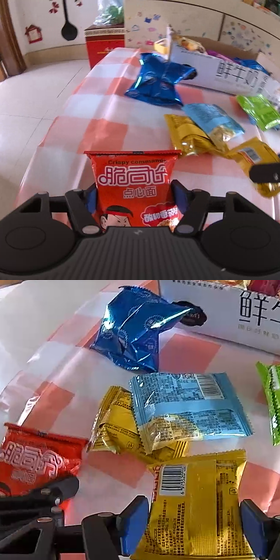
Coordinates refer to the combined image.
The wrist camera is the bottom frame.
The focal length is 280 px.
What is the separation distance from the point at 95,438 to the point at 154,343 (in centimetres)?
11.1

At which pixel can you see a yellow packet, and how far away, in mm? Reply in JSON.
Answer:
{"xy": [198, 512], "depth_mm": 133}

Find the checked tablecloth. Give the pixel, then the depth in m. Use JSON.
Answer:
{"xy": [275, 482], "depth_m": 0.178}

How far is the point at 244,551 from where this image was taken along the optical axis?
113 mm

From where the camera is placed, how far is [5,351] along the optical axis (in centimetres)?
91.1

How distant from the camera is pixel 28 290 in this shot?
118.0cm

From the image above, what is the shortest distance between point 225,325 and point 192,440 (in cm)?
12.2

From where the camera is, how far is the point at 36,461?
214mm

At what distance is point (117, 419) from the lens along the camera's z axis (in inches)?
8.62

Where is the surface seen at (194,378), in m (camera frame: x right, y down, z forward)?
(0.045, -0.035, 0.228)

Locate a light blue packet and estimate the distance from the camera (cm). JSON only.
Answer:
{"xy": [187, 408], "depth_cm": 20.9}

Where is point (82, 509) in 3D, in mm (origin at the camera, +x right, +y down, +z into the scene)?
(-47, 70, 210)

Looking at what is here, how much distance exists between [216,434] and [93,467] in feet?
0.339

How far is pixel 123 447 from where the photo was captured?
21.4 cm

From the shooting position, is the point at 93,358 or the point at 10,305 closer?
the point at 93,358

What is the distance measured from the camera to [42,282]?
117.6 cm

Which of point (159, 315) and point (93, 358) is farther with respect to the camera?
point (93, 358)

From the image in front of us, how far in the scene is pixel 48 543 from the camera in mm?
75

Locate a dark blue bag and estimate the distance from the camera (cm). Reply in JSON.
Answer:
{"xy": [134, 333], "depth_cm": 23.9}

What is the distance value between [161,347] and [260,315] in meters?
0.108

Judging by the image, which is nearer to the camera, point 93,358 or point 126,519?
point 126,519
